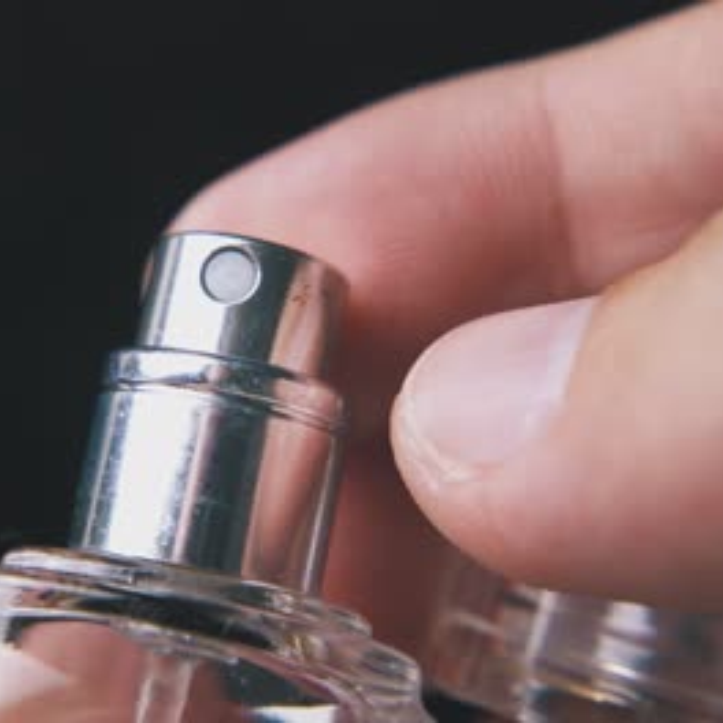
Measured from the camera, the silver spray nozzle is one hundred forty-six millimetres away.
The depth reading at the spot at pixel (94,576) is one hundred forty-five millimetres.
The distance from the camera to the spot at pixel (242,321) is one hundred forty-seven millimetres.
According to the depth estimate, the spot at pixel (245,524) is one hundred forty-seven millimetres from the camera.
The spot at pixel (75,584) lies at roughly one hundred forty-six millimetres from the camera.
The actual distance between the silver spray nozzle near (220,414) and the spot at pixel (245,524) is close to seven millimetres.
